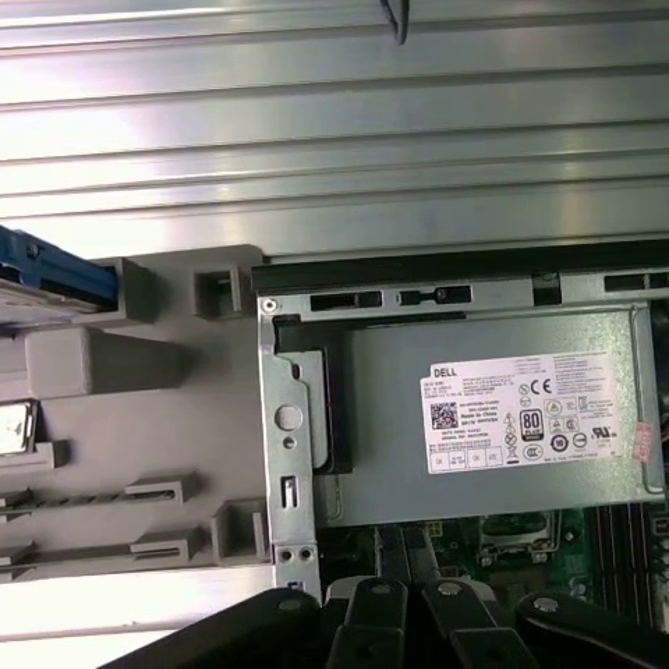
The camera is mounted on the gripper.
Would a person facing the camera need to reach to their right to get the power supply?
no
Turned a quarter turn counterclockwise, would the power supply sit above the grey fixture in the picture?
yes
If depth keying removed only the more distant of the grey fixture and the power supply, would the power supply stay in the picture?
yes
Suppose you list the objects from nearest to farthest relative to the camera. Is the power supply listed later than the grey fixture?
no
For someone behind the camera facing the same way, is the grey fixture on their right-hand side?
no
